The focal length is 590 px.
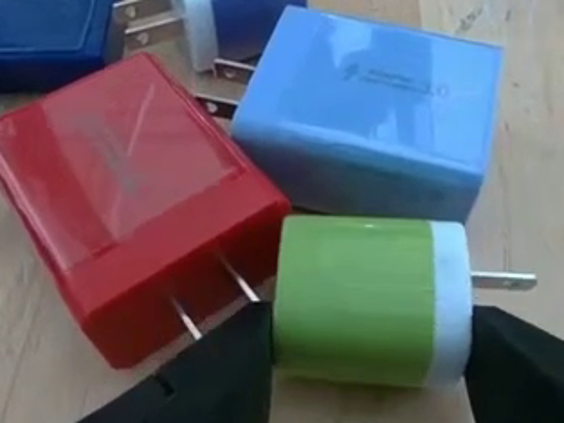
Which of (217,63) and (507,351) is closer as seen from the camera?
(507,351)

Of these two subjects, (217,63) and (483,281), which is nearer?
(483,281)

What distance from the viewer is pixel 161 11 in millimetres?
170

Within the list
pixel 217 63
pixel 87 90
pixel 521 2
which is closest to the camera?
pixel 87 90

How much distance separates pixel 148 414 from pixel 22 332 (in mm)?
76

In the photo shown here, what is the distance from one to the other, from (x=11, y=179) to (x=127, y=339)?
0.126 ft

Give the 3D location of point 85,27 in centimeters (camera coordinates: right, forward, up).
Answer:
(-5.3, 16.0, 4.9)

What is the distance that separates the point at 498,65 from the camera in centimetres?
13.2

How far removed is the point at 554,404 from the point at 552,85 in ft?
0.405

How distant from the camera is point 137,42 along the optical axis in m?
0.164

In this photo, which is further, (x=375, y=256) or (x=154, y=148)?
(x=154, y=148)

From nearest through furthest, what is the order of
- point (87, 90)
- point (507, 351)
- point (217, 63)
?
1. point (507, 351)
2. point (87, 90)
3. point (217, 63)

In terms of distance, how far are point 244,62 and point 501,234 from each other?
0.086 metres

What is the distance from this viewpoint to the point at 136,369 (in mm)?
122

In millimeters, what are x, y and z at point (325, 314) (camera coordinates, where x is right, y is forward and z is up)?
(7, 96, -17)

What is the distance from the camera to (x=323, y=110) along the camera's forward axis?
4.93 inches

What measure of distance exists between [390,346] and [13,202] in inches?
2.99

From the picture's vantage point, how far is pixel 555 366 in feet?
0.242

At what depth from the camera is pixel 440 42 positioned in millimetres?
137

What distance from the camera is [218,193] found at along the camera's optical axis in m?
0.114

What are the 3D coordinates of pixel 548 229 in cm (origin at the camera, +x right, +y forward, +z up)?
(6.5, 13.9, -0.4)

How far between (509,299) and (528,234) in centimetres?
1.9

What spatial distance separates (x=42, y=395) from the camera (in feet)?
0.391
